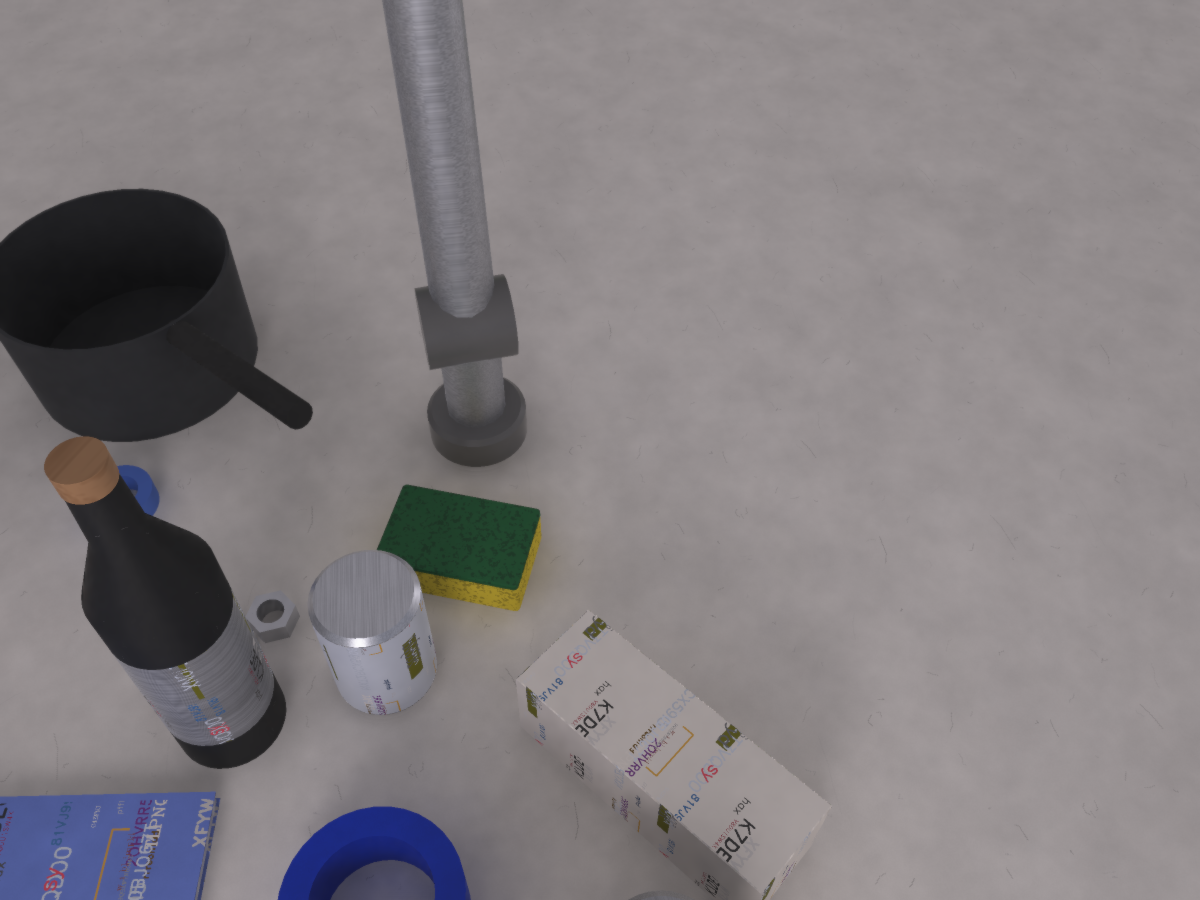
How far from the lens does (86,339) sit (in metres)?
0.98

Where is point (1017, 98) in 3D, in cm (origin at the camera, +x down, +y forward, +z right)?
(-41.3, 125.4, 49.1)

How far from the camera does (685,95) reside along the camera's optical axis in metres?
1.25

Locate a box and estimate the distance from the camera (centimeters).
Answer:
(668,763), 66.7 centimeters

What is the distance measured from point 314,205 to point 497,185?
0.19 m

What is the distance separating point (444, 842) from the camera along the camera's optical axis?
66.3cm

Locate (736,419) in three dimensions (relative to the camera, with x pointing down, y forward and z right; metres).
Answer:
(-0.027, 0.942, 0.121)

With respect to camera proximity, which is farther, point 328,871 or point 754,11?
point 754,11

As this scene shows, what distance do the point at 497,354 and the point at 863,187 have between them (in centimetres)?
53.2

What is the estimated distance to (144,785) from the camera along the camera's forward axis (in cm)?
73.1

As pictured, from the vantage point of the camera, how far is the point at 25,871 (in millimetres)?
683

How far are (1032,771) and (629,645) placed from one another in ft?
0.98

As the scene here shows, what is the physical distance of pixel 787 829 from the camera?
25.29 inches

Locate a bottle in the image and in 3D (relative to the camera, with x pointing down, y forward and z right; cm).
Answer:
(168, 615), at (9.2, 59.3, -24.0)

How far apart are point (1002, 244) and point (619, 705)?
680mm

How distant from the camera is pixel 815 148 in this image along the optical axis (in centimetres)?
118.8

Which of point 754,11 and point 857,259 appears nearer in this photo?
point 857,259

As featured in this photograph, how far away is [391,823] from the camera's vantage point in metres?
0.67

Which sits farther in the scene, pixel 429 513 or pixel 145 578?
pixel 429 513
